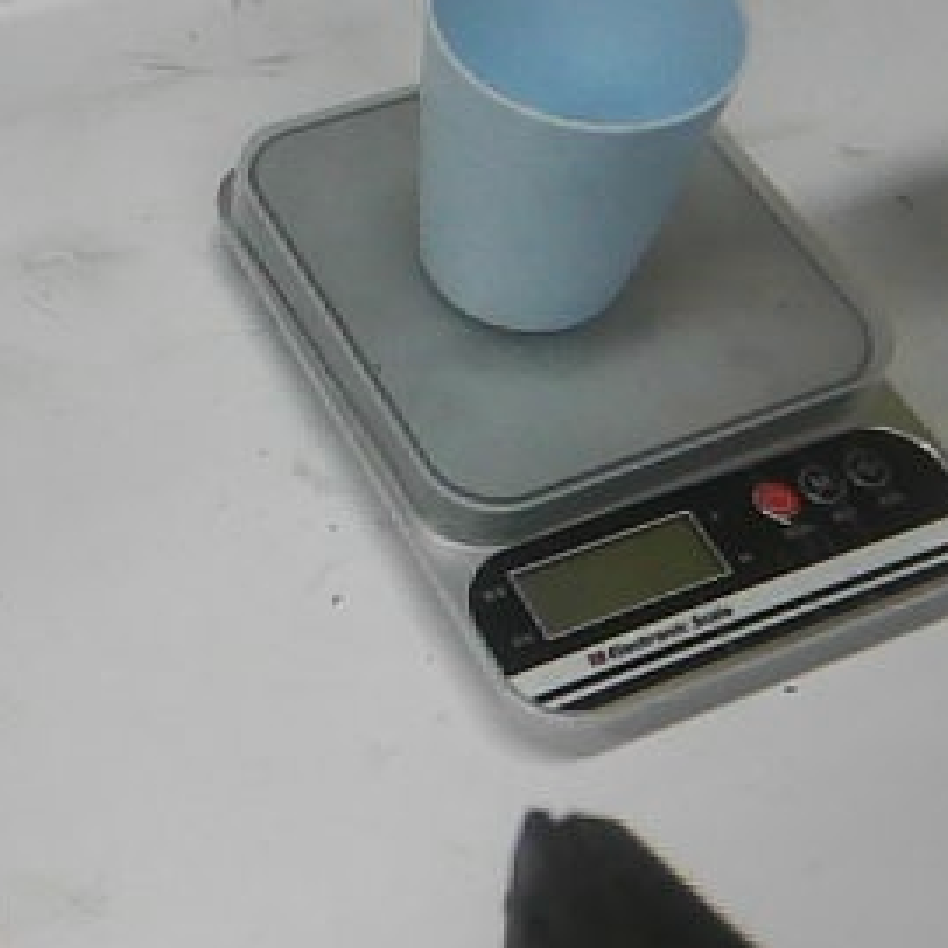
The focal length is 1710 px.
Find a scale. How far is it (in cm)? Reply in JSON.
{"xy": [676, 501], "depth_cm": 44.3}
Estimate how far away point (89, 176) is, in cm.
52.7
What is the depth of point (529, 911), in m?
0.122
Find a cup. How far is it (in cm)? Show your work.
Position in the image: (585, 36)
Edges: (421, 124), (711, 124)
Size in pixels = 711 − 421 = 290 px
Real size ≈ 6.7 cm
Depth = focal length × real size / size in pixels = 1710 × 6.7 / 290 = 39.5 cm
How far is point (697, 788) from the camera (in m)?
0.420
